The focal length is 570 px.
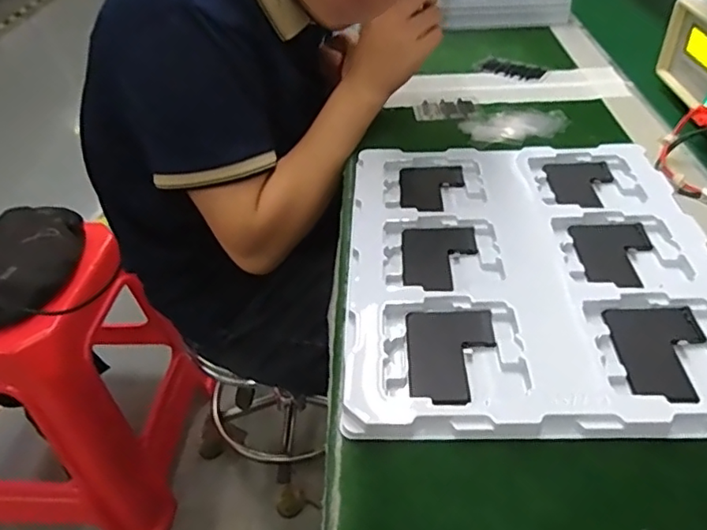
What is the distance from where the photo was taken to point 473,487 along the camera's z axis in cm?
31.6

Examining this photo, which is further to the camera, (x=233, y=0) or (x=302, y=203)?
(x=302, y=203)

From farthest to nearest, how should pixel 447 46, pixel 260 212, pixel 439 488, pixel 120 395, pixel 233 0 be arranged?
1. pixel 120 395
2. pixel 447 46
3. pixel 260 212
4. pixel 233 0
5. pixel 439 488

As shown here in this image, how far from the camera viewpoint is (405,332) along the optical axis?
40.5cm

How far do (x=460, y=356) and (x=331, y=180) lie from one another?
285 mm

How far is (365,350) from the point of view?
1.261ft

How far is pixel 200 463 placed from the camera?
3.875ft

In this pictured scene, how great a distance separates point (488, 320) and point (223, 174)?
1.013ft

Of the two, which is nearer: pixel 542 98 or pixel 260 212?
pixel 260 212

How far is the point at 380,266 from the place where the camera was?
45.2cm

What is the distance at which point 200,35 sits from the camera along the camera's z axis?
532 millimetres

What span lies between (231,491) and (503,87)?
88.7 centimetres

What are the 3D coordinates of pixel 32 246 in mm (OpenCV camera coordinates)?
(-497, -29, 899)

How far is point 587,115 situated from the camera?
657mm

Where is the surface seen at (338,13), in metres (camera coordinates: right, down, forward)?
(-0.016, -0.265, 0.599)

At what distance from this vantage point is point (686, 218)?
0.47 meters

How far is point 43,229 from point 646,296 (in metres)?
0.89

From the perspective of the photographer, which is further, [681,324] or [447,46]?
[447,46]

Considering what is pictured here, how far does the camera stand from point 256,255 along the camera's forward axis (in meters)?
0.60

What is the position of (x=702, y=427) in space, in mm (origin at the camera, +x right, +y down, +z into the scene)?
(205, 96, 329)

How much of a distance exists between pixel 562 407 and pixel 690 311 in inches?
5.49

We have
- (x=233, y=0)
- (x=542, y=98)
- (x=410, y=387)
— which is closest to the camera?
(x=410, y=387)

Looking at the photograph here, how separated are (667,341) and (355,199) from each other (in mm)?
282
